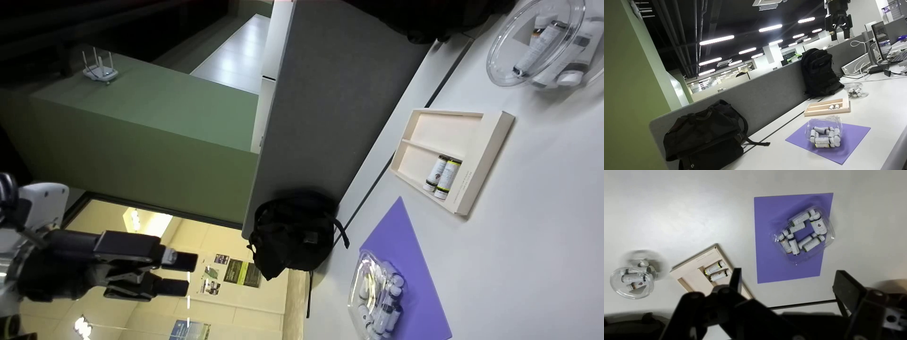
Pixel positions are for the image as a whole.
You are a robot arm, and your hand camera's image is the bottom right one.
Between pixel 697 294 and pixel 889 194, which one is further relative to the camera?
pixel 889 194

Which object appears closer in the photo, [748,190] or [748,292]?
[748,190]

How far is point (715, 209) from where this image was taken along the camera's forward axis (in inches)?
21.04

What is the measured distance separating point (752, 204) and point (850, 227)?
0.371m

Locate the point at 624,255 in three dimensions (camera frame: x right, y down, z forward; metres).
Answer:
(-0.422, -0.002, 0.555)

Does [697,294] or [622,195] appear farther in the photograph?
[622,195]

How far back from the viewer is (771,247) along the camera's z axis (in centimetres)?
62.2

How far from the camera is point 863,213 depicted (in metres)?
0.614

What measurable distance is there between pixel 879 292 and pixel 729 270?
53.6 centimetres

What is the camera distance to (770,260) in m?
0.645

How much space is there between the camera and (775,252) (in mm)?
633

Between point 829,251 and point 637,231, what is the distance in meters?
0.659

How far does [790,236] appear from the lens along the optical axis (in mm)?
586

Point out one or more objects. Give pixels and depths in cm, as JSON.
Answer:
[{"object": "purple mat", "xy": [767, 240], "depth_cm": 60.8}]

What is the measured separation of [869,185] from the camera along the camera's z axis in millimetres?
570

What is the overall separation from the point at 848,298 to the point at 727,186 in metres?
0.470

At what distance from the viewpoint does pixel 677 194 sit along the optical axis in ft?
1.637

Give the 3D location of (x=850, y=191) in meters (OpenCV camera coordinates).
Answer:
(0.308, -0.213, 0.570)
